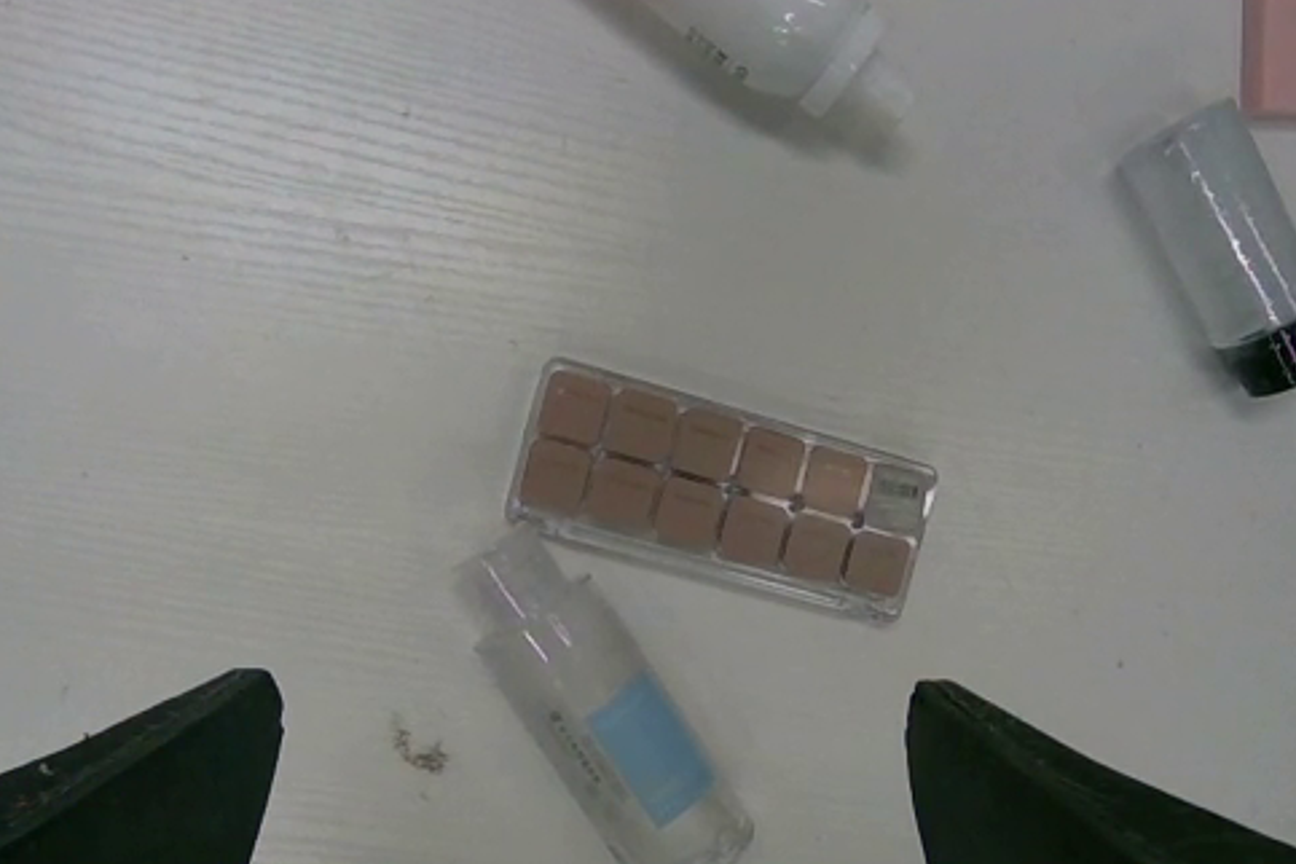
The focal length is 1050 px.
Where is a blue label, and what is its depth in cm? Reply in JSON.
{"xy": [639, 728], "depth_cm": 29.2}
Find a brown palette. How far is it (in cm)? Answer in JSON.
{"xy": [685, 481], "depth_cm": 31.6}
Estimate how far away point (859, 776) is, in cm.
34.4
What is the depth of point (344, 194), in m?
0.305
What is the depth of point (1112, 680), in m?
0.356
